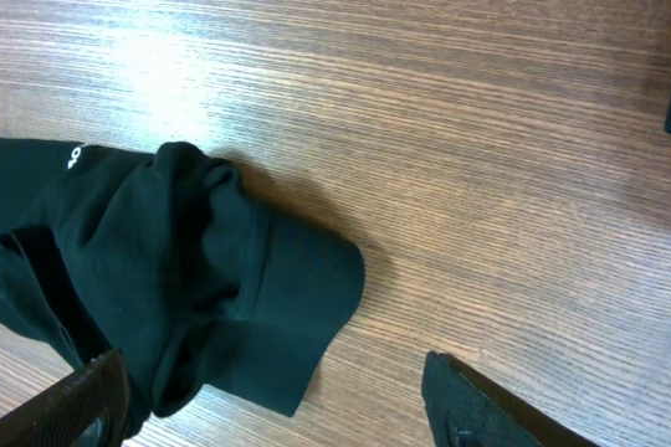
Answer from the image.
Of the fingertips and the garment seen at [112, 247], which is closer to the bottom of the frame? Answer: the fingertips
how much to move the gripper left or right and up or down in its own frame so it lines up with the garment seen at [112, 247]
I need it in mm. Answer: left: 92, down: 30
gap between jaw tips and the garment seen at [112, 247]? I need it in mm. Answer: 152
